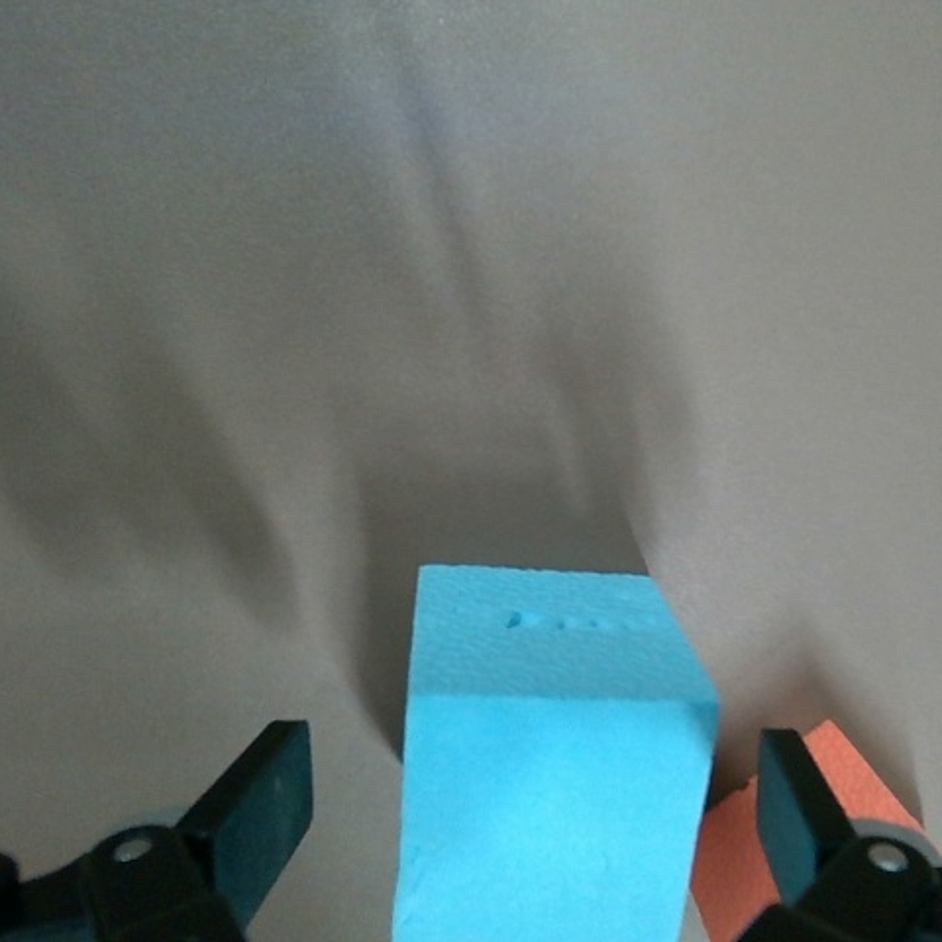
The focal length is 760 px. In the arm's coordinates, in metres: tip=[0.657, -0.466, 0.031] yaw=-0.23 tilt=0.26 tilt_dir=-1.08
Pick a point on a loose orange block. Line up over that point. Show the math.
Loose orange block: pixel (732, 864)
Going straight down, the gripper lands at: (535, 766)
Offset right in the image ~ 0.053 m
Offset up in the image ~ -0.051 m
Image right, in the arm's axes = (cos(yaw), sin(yaw)) = (cos(-0.23), sin(-0.23)) = (0.974, -0.228)
Image up, in the arm's axes = (-sin(yaw), cos(yaw)) = (0.228, 0.974)
Move = offset right * image right + offset up * image up = 0.053 * (0.974, -0.228) + (-0.051) * (0.228, 0.974) = (0.040, -0.062) m
Target = tip + move = (0.657, -0.466) + (0.040, -0.062) = (0.697, -0.528) m
Distance to move = sqrt(0.040**2 + (-0.062)**2) = 0.074 m
Lined up before moving (within 0.02 m)? 0.074 >= 0.02, so no
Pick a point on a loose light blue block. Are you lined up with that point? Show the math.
Loose light blue block: pixel (552, 756)
Going straight down, the gripper lands at: (535, 766)
Offset right in the image ~ 0.002 m
Offset up in the image ~ 0.018 m
Image right, in the arm's axes = (cos(yaw), sin(yaw)) = (cos(-0.23), sin(-0.23)) = (0.974, -0.228)
Image up, in the arm's axes = (-sin(yaw), cos(yaw)) = (0.228, 0.974)
Move = offset right * image right + offset up * image up = 0.002 * (0.974, -0.228) + 0.018 * (0.228, 0.974) = (0.006, 0.017) m
Target = tip + move = (0.657, -0.466) + (0.006, 0.017) = (0.663, -0.449) m
Distance to move = sqrt(0.006**2 + 0.017**2) = 0.018 m
Lined up (within 0.02 m)? 0.018 < 0.02, so yes
